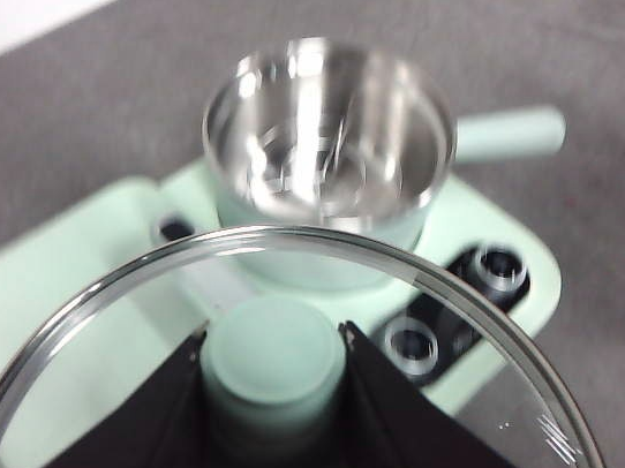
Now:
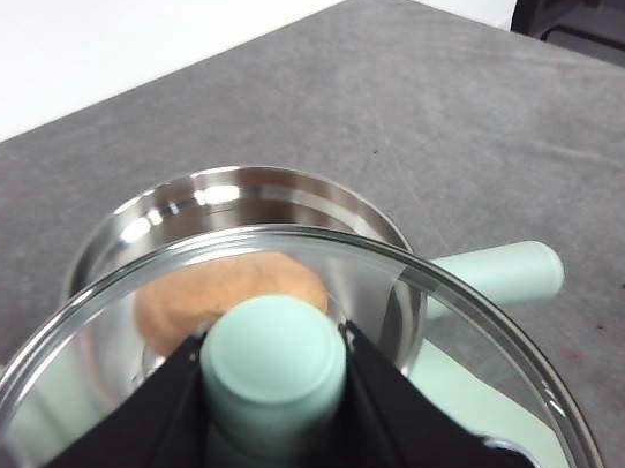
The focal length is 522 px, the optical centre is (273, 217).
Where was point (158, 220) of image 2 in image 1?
[262, 84]
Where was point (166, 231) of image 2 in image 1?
[268, 93]
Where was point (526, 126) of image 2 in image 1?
[568, 5]
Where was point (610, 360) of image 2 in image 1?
[600, 208]
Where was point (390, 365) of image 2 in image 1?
on the gripper
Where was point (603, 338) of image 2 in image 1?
[598, 192]
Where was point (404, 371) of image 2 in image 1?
[439, 185]
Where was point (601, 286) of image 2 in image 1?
[606, 151]
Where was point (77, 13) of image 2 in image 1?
out of view
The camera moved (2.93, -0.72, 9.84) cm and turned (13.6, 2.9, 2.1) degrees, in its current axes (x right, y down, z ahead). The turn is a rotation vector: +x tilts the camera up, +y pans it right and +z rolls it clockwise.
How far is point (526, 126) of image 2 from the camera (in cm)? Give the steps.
In image 1: (568, 5)
Lens distortion: small
Corrected for the turn = (568, 5) rotated by (-13.6, -2.9, -2.1) degrees = (512, 133)
Disparity in x = 512 - 526 = -14 px
Pixels from centre = 512 - 273 = 239 px
Depth = (focal length * move right - pixels from centre * move ahead) / disparity = (522 * 2.93 - 239 * 9.84) / (-14) = (1529.46 - 2351.76) / (-14) = -822.3 / (-14) = 58.7 cm
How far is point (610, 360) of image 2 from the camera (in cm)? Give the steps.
In image 1: (600, 208)
Lens distortion: small
Corrected for the turn = (600, 208) rotated by (-13.6, -2.9, -2.1) degrees = (572, 321)
Disparity in y = 321 - 360 = -39 px
Pixels from centre = 321 - 217 = 104 px
Depth = (focal length * move down - pixels from centre * move ahead) / disparity = (522 * (-0.72) - 104 * 9.84) / (-39) = (-375.84 - 1023.36) / (-39) = -1399.2 / (-39) = 35.9 cm
